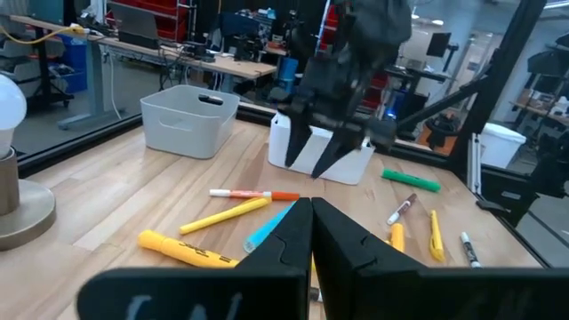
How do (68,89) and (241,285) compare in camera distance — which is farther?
(68,89)

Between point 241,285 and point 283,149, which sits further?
point 283,149

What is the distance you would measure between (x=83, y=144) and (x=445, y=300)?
0.548 m

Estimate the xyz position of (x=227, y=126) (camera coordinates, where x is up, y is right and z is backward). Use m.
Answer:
(0.072, -0.118, -0.570)

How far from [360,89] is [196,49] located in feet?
6.726

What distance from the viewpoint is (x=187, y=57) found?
6.506 ft

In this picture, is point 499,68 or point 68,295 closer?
point 68,295

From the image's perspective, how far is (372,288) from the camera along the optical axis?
5.1 cm

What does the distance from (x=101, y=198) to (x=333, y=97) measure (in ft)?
1.039

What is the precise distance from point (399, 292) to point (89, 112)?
11.063 feet

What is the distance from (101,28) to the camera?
222.6 centimetres

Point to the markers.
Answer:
(284, 196)

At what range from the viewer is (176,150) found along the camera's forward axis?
507 millimetres

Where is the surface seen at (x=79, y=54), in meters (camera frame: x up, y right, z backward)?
(1.142, -2.182, -3.002)

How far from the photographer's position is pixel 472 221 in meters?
0.509

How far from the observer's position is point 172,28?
442.0 cm

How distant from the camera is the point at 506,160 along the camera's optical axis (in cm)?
318.9

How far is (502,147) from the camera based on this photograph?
10.431 ft
